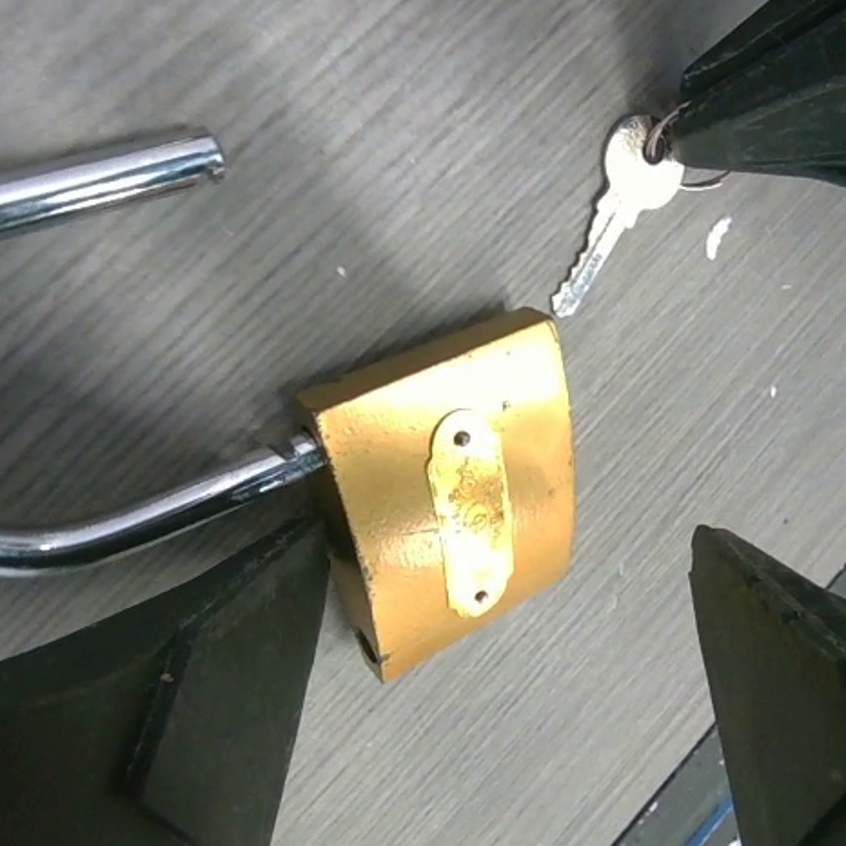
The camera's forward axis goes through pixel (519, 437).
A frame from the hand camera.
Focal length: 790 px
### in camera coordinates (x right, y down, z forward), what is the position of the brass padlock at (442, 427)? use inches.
(-0.5, -0.1, 5.4)

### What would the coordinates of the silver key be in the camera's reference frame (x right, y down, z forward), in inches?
(1.0, -2.1, 6.5)

